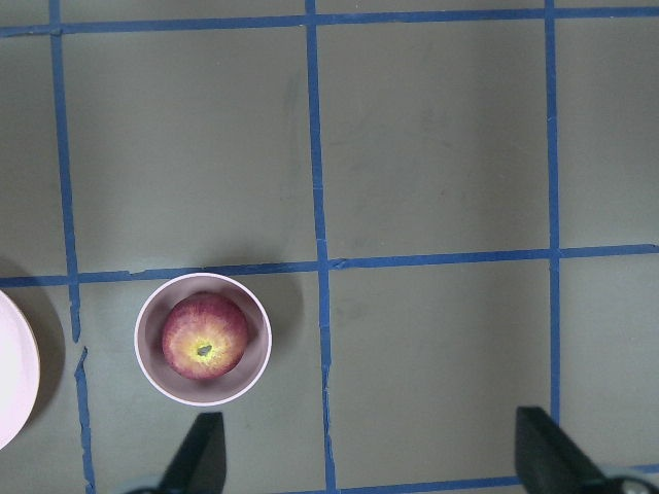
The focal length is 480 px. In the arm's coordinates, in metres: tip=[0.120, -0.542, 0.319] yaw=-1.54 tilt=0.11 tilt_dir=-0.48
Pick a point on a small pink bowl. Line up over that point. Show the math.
Small pink bowl: pixel (216, 391)
Where the gripper would land: (329, 304)
Offset right in the image ≈ -0.107 m
Offset up in the image ≈ -0.073 m
Image right, in the arm's axes = (cos(yaw), sin(yaw)) = (cos(-1.54), sin(-1.54)) = (0.031, -1.000)
Image up, in the arm's axes = (-sin(yaw), cos(yaw)) = (1.000, 0.031)
Move = offset right × image right + offset up × image up = -0.107 × (0.031, -1.000) + (-0.073) × (1.000, 0.031) = (-0.076, 0.105) m
Target = tip + move = (0.120, -0.542) + (-0.076, 0.105) = (0.044, -0.437) m
Distance to move = √((-0.076)² + 0.105²) = 0.130 m
Lined up already (within 0.02 m)? 0.130 ≥ 0.02, so no
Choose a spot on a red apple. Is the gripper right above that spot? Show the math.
Red apple: pixel (204, 329)
Where the gripper would land: (329, 304)
Offset right in the image ≈ -0.111 m
Offset up in the image ≈ -0.012 m
Image right, in the arm's axes = (cos(yaw), sin(yaw)) = (cos(-1.54), sin(-1.54)) = (0.031, -1.000)
Image up, in the arm's axes = (-sin(yaw), cos(yaw)) = (1.000, 0.031)
Move = offset right × image right + offset up × image up = -0.111 × (0.031, -1.000) + (-0.012) × (1.000, 0.031) = (-0.015, 0.111) m
Target = tip + move = (0.120, -0.542) + (-0.015, 0.111) = (0.105, -0.431) m
Distance to move = √((-0.015)² + 0.111²) = 0.112 m
Lined up (within 0.02 m)? 0.112 ≥ 0.02, so no
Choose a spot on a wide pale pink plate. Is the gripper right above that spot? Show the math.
Wide pale pink plate: pixel (19, 355)
Where the gripper would land: (329, 304)
Offset right in the image ≈ -0.304 m
Offset up in the image ≈ -0.041 m
Image right, in the arm's axes = (cos(yaw), sin(yaw)) = (cos(-1.54), sin(-1.54)) = (0.031, -1.000)
Image up, in the arm's axes = (-sin(yaw), cos(yaw)) = (1.000, 0.031)
Move = offset right × image right + offset up × image up = -0.304 × (0.031, -1.000) + (-0.041) × (1.000, 0.031) = (-0.050, 0.303) m
Target = tip + move = (0.120, -0.542) + (-0.050, 0.303) = (0.070, -0.239) m
Distance to move = √((-0.050)² + 0.303²) = 0.307 m
Lined up (within 0.02 m)? 0.307 ≥ 0.02, so no
